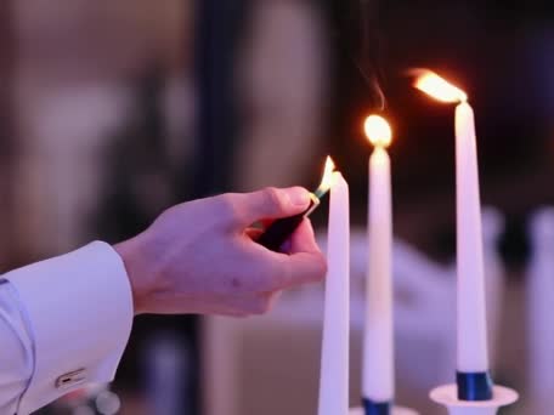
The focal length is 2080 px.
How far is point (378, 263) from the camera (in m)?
1.666
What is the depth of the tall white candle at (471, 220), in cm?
161.6
